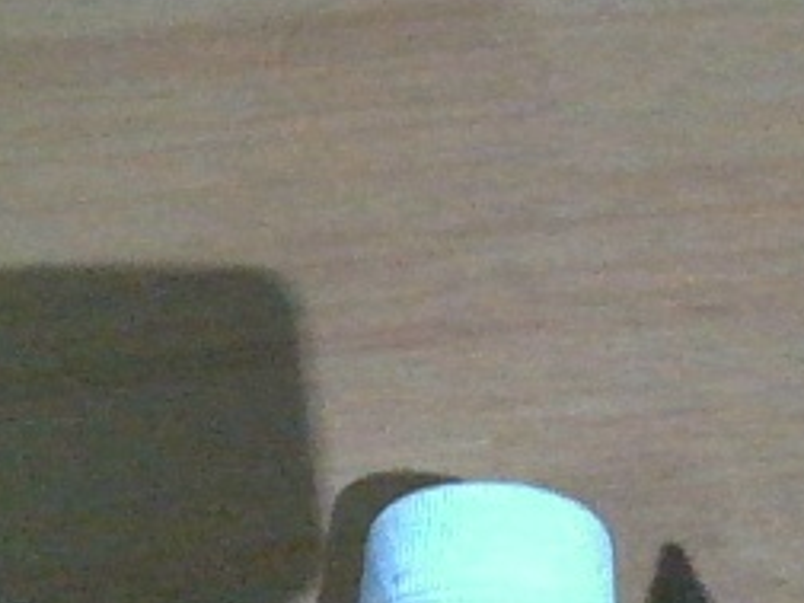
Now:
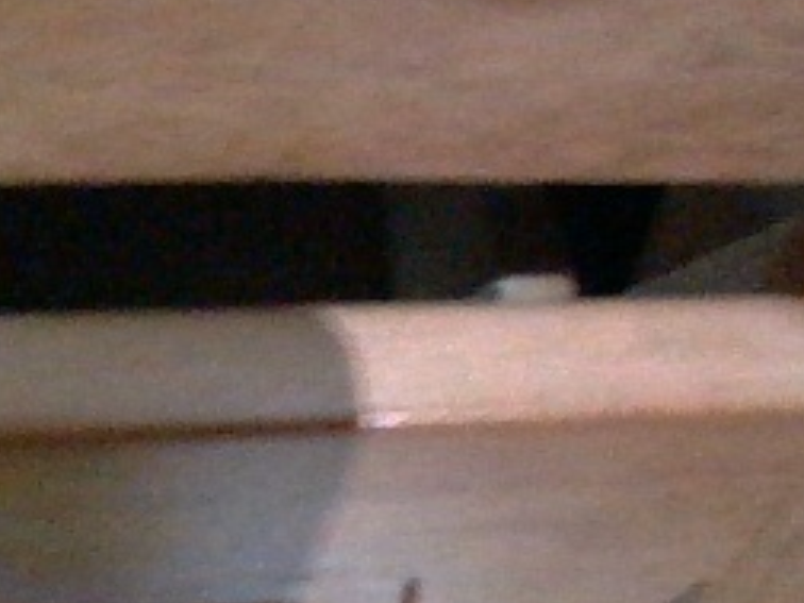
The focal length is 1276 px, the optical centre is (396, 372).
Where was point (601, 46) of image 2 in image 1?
out of view
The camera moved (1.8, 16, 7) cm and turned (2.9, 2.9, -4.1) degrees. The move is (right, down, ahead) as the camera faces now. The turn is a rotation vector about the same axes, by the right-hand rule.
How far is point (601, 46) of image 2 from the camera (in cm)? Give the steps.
Match in image 1: out of view, so can't triangulate
Estimated depth: about 10.1 cm
